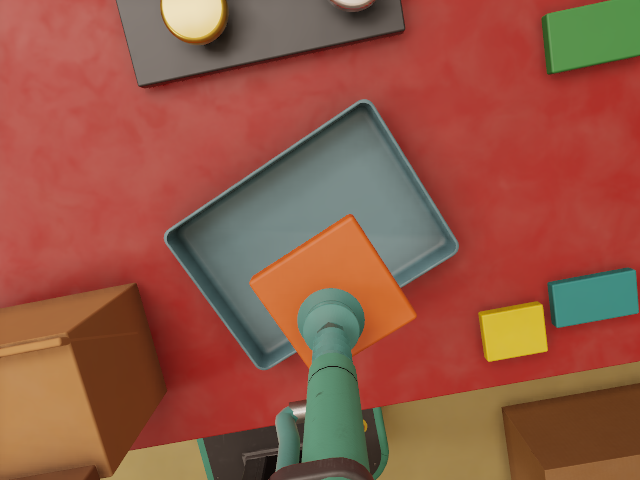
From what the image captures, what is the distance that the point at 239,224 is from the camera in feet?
1.48

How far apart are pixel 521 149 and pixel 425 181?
9.3 cm

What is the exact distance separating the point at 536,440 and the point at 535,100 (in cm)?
118.9

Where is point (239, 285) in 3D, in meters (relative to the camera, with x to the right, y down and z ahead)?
(-0.079, 0.045, 0.461)

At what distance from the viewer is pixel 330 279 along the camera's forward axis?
0.22 meters

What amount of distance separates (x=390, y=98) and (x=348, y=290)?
0.26 metres

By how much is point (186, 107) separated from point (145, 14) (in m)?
0.08

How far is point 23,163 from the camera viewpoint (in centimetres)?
44.3

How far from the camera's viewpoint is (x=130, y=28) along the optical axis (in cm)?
40.6

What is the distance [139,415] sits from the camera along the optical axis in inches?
16.49

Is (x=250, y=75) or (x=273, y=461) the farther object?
(x=273, y=461)

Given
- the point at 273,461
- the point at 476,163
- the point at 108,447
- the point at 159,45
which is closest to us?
the point at 108,447

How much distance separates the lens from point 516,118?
43.1 centimetres

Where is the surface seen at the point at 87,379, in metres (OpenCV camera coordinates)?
(-0.174, 0.104, 0.352)

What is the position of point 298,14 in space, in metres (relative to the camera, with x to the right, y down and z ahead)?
(-0.018, -0.193, 0.403)

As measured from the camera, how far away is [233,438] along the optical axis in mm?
1231

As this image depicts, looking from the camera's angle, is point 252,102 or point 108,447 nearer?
point 108,447

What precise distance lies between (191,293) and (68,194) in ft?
0.49

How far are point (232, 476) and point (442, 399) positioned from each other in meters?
0.68

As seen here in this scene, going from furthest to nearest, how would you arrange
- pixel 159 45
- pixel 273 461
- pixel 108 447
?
1. pixel 273 461
2. pixel 159 45
3. pixel 108 447

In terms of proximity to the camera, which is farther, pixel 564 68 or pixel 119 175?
pixel 119 175

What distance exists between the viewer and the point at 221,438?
4.041ft

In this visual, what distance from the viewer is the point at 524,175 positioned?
1.447ft
